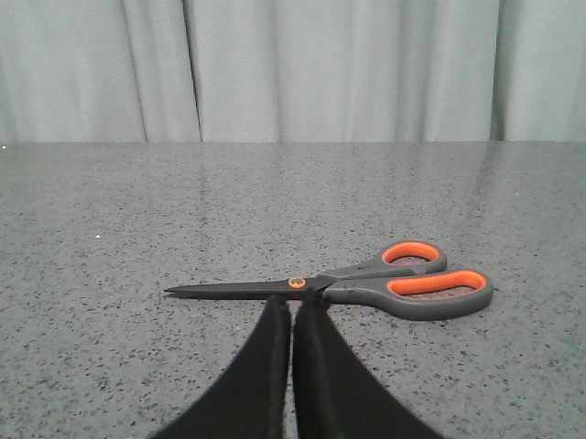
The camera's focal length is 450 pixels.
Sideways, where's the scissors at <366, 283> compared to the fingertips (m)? Right by 0.047 m.
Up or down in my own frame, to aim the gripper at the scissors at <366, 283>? Down.
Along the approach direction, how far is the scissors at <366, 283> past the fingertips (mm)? 145 mm.
